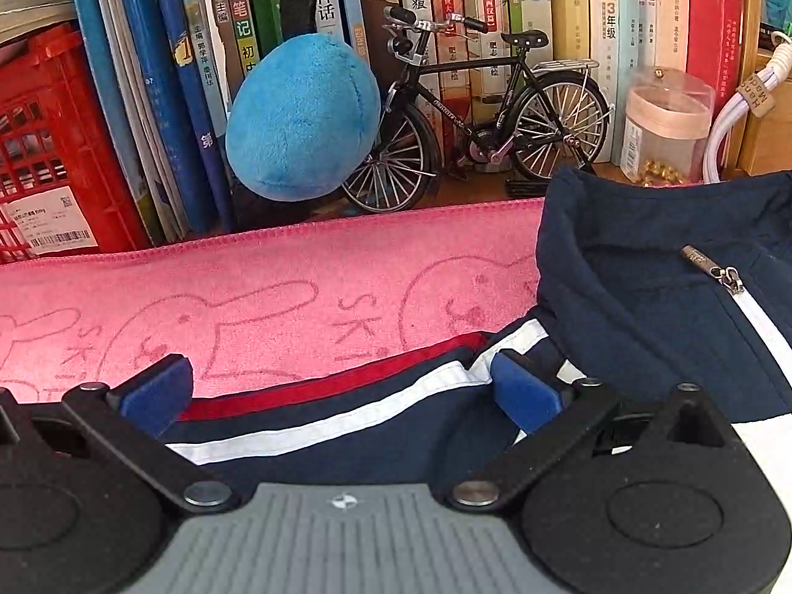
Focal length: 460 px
Fingers open to 5 inches. Is the blue plush too wide for them? -> No.
For a robot that picked up the red crate at (27, 129), which way would it carry it to reach the model bicycle, left or right in the frame? -> Right.
which direction does the red crate at (27, 129) need to be dragged to reach the blue plush, right or left? -> Right.
